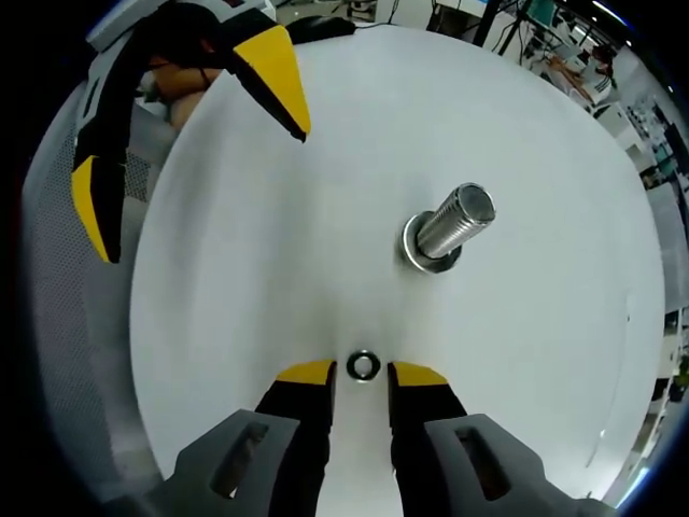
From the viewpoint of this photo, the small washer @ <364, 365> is 12 cm away.
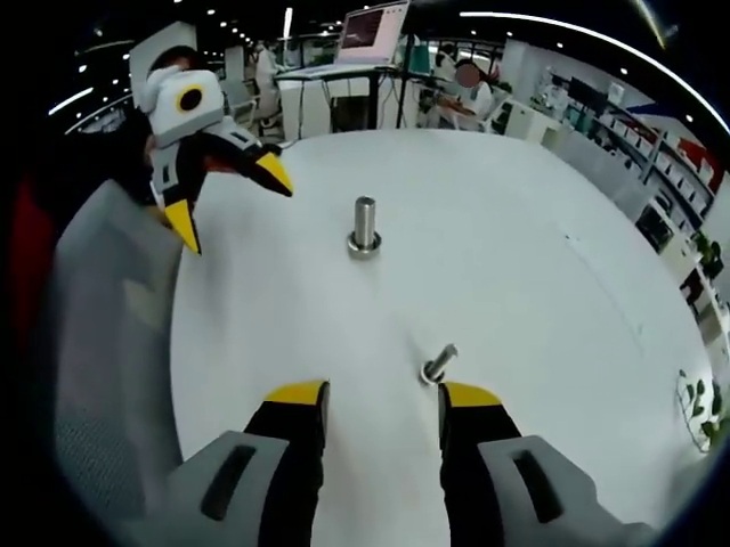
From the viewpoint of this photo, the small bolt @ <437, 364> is 16 cm away.
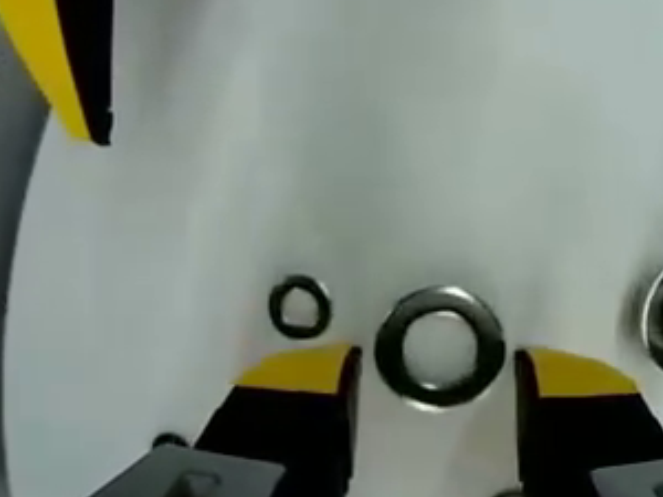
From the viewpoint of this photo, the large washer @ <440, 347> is 13 cm away.
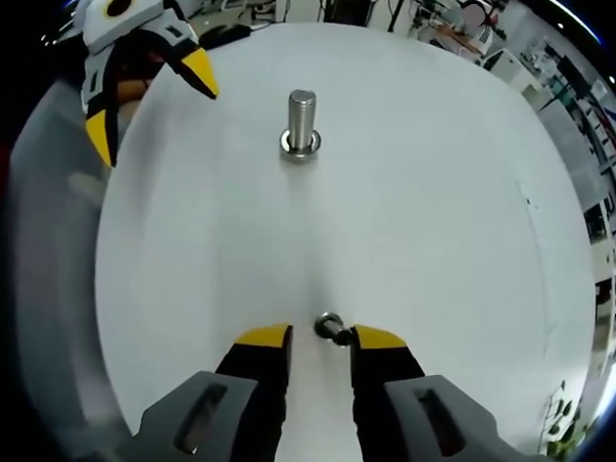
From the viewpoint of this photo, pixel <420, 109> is 23 cm away.
